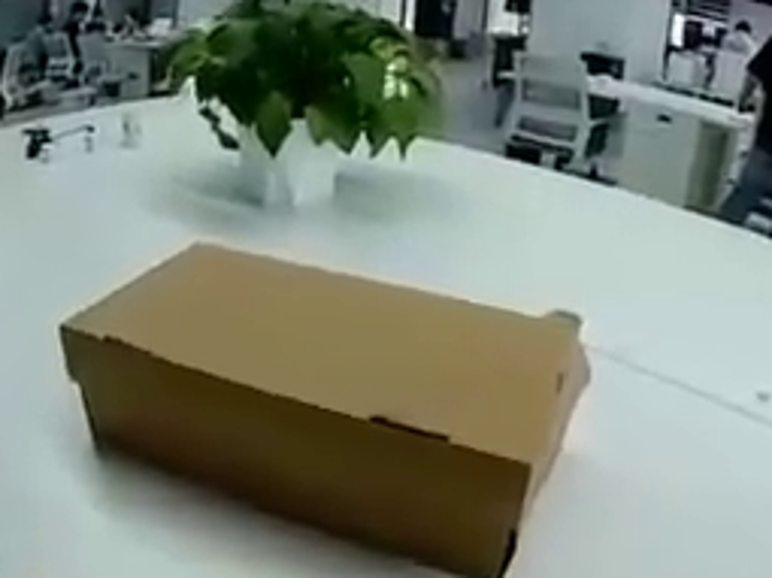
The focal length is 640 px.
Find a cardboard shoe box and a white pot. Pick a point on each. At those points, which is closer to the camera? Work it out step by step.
Cardboard shoe box: at (382, 413), depth: about 30.8 cm
White pot: at (295, 177), depth: about 84.4 cm
Compare the depths: 30.8 < 84.4
Answer: cardboard shoe box
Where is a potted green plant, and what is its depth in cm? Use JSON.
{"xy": [295, 80], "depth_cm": 74.1}
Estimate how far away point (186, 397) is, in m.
0.345
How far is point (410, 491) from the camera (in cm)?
31.7
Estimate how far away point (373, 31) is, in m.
0.767
